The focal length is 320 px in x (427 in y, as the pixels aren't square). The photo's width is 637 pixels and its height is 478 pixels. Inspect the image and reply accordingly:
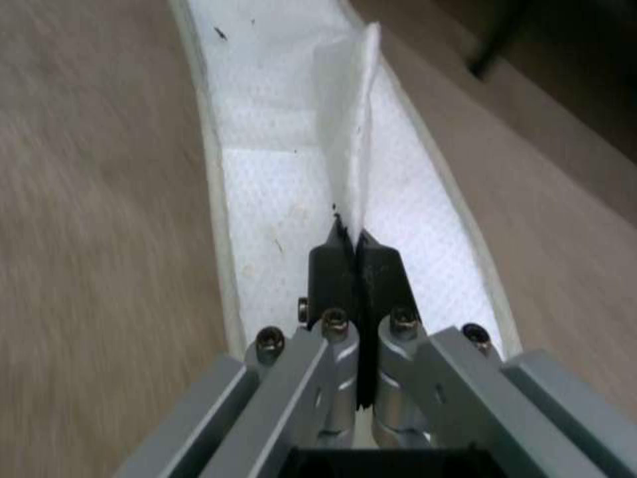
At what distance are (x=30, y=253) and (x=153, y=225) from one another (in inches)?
2.31

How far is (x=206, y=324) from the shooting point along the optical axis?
0.606 feet

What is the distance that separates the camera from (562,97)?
1.676ft

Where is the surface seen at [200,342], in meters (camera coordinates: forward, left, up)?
(0.180, 0.067, -0.043)

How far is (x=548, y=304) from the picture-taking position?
0.986 ft

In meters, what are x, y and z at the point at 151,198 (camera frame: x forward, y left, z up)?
(0.204, 0.107, 0.020)

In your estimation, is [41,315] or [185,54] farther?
[185,54]

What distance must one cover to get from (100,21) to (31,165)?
0.11 meters

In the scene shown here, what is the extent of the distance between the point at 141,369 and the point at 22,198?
0.10 m

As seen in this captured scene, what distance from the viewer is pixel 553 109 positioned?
484mm

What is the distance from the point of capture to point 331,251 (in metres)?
0.13

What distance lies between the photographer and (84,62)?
22.4cm

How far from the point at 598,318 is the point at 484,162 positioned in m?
0.16

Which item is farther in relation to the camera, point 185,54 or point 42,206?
point 185,54

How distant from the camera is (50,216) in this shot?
0.18m

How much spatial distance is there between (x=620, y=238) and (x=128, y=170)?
1.756 feet

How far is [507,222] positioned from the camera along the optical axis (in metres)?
0.33

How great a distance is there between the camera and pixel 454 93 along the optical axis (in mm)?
393

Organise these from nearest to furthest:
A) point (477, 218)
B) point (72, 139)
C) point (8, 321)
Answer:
point (8, 321) → point (72, 139) → point (477, 218)

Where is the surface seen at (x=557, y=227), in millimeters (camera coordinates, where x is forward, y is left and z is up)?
(358, -266, 11)

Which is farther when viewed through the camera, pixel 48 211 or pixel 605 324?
pixel 605 324

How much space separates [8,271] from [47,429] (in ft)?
0.21

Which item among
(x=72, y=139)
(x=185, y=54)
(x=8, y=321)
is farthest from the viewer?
(x=185, y=54)
